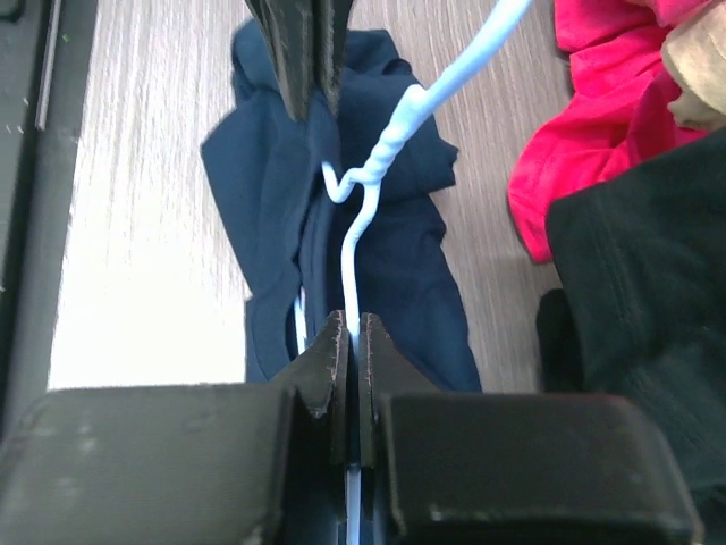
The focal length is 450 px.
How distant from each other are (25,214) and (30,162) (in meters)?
0.036

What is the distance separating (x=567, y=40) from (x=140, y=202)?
1.200 feet

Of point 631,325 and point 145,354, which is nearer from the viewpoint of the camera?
point 631,325

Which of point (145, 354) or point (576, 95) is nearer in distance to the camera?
point (145, 354)

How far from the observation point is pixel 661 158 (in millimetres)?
171

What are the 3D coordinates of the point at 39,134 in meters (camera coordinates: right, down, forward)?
(-0.220, -0.093, 0.297)

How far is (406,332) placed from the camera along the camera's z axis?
0.272 metres

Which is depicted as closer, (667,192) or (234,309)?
(667,192)

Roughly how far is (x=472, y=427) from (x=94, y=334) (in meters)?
0.291

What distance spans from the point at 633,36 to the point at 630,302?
30.5 cm

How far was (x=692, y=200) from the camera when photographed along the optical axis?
5.82 inches

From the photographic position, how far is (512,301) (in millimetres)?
320

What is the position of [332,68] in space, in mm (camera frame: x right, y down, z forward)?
(-10, -65, 141)

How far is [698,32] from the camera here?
0.547 feet

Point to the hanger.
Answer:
(374, 170)

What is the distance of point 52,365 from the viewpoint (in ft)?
0.847

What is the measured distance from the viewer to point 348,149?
0.304m

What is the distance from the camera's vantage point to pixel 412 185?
28.3 cm
